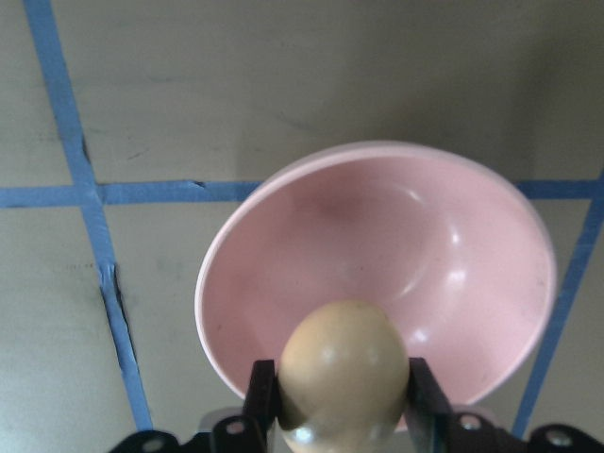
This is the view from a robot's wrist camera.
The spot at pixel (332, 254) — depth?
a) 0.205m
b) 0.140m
a
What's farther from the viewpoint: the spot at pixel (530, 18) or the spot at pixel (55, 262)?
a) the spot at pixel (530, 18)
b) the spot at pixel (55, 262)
b
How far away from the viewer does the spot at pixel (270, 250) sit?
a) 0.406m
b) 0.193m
b
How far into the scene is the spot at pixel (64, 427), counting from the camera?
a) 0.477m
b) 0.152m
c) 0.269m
c
